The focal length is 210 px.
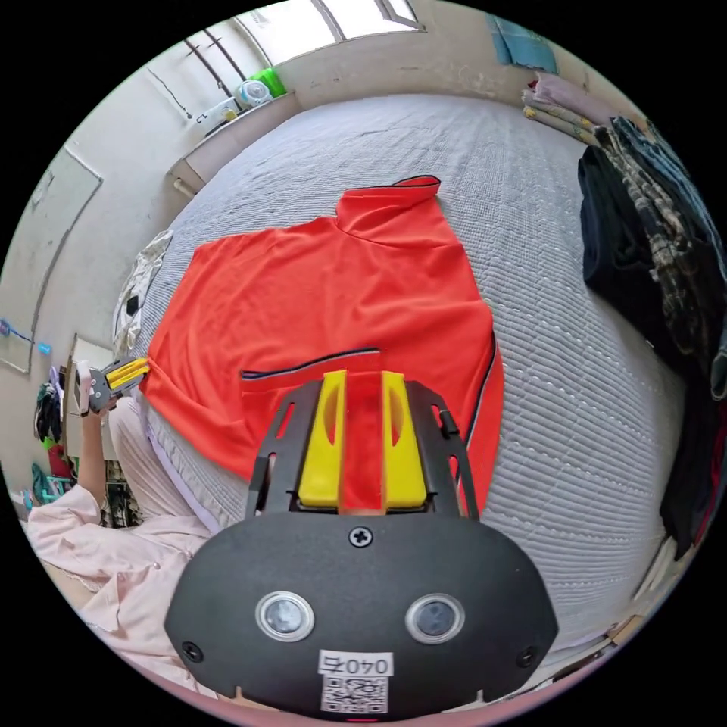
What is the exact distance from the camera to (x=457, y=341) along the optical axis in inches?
6.99

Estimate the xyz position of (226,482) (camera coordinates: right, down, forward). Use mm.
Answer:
(-182, 151, 231)

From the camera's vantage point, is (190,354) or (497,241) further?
(190,354)

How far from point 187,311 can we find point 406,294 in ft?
1.341

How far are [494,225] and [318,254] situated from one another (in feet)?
0.841

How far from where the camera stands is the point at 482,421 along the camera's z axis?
16.2 cm

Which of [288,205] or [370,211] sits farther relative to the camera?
[288,205]

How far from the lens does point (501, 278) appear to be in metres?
0.203

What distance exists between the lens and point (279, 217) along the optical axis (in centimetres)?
34.7

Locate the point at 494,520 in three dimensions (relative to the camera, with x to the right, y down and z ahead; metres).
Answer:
(0.127, 0.140, 0.146)

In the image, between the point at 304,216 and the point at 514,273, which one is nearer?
the point at 514,273

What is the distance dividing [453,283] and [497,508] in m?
0.232

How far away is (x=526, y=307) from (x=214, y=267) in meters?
0.523

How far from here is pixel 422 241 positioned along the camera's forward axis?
22.6 cm

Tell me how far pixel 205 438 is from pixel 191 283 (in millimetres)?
345

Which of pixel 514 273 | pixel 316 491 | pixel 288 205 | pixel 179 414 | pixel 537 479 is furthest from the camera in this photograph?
pixel 288 205

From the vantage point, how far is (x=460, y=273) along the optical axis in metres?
0.208

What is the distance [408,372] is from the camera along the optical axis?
7.36 inches

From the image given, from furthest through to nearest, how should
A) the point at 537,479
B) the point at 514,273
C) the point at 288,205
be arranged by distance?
the point at 288,205
the point at 514,273
the point at 537,479

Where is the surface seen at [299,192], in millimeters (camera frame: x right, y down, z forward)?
(-134, -395, 363)

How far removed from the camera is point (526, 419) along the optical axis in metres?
0.163

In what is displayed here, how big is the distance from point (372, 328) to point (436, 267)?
0.353 ft

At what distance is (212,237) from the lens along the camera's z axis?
423 mm
